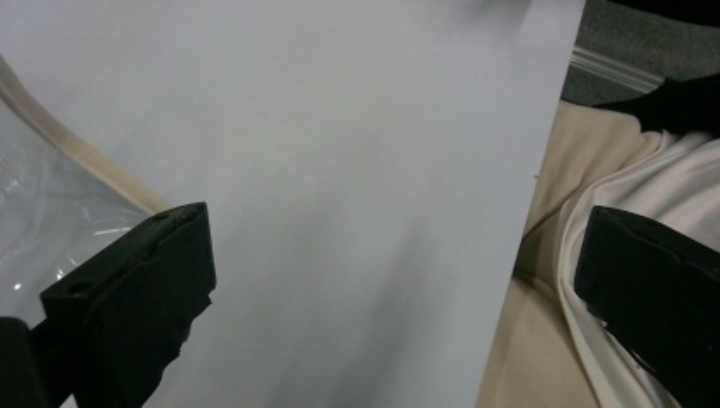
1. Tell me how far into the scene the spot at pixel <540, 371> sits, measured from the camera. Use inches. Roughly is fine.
10
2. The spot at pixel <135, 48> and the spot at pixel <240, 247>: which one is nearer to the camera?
spot at pixel <240, 247>
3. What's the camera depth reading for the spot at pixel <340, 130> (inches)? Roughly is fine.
10
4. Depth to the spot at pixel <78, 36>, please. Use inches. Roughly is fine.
11
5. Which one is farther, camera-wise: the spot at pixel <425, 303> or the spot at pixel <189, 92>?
spot at pixel <189, 92>
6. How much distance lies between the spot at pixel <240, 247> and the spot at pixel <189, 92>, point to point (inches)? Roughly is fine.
5
